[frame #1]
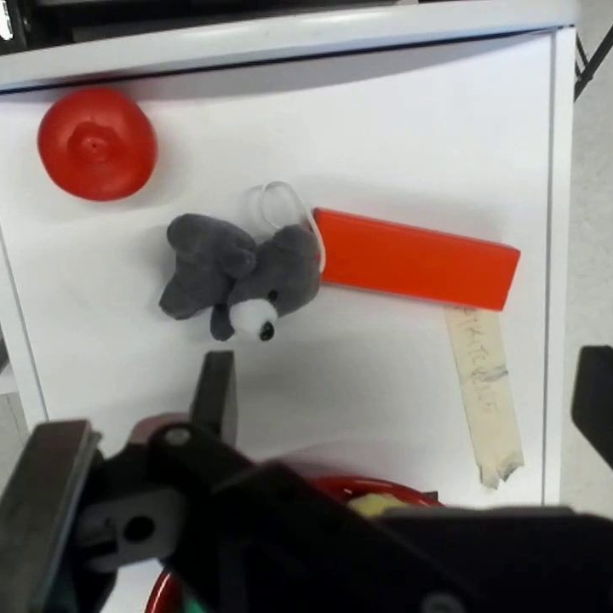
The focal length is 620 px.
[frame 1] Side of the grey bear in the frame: left.
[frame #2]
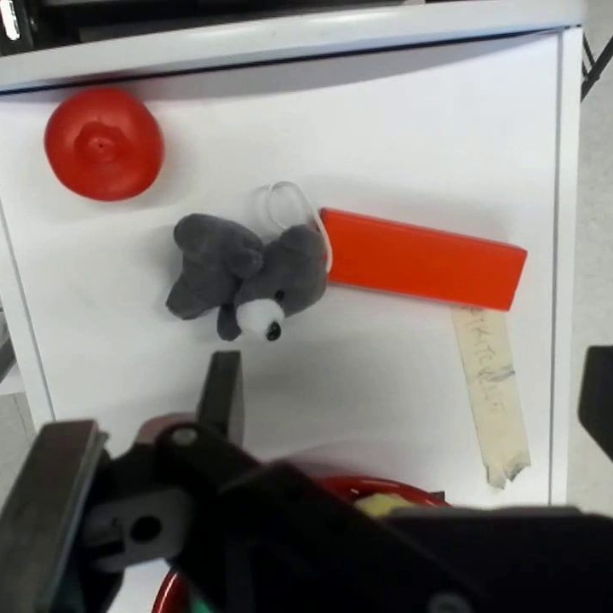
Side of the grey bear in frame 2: left.
